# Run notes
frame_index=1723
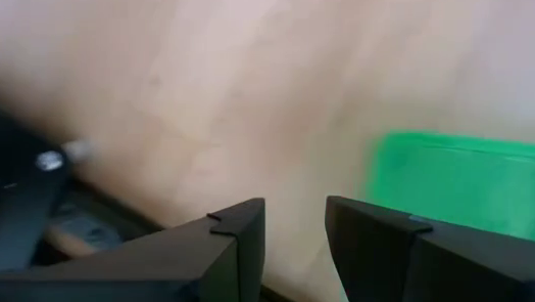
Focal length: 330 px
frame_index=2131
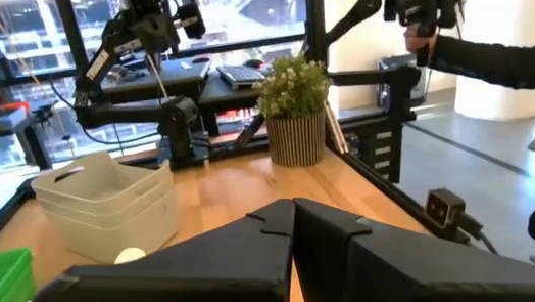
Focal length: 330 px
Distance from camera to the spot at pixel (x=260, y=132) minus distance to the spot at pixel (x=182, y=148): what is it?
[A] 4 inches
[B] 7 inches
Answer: [B]
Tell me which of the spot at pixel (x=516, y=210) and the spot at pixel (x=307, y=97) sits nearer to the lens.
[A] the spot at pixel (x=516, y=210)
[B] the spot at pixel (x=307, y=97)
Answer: [B]
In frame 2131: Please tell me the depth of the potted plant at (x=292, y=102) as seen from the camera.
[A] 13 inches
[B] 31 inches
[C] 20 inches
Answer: [B]
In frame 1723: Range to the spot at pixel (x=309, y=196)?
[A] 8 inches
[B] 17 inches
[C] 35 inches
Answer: [A]
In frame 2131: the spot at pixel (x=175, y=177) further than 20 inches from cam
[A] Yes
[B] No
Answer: [A]
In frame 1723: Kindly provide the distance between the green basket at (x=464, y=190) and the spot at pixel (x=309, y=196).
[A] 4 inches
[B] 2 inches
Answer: [A]
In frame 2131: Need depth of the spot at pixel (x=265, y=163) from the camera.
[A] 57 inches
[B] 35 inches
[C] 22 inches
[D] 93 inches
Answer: [B]
